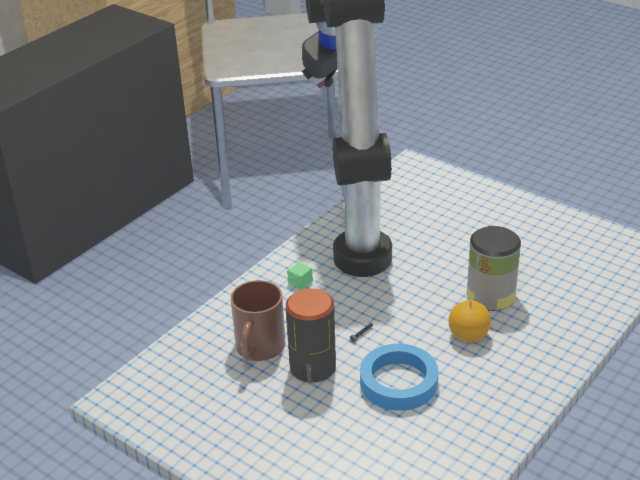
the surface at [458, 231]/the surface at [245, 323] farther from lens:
surface at [458, 231]
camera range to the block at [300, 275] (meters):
1.6
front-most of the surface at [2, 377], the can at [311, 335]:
can at [311, 335]
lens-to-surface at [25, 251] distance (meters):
2.9
